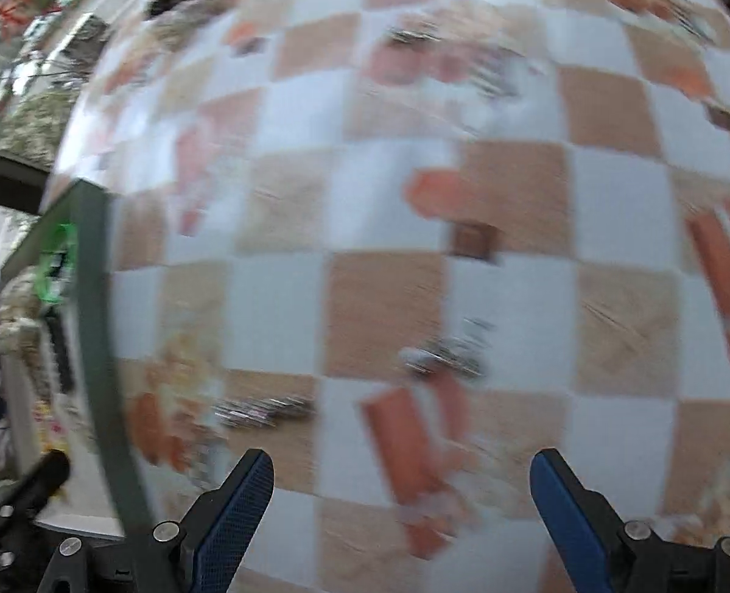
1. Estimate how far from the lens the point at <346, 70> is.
Roughly 21.8 cm from the viewpoint.
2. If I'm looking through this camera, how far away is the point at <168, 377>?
Its depth is about 22.3 cm.
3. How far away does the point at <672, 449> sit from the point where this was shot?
Somewhere near 13.0 cm.
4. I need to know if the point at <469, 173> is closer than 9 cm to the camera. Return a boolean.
False
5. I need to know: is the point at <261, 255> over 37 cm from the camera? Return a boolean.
False
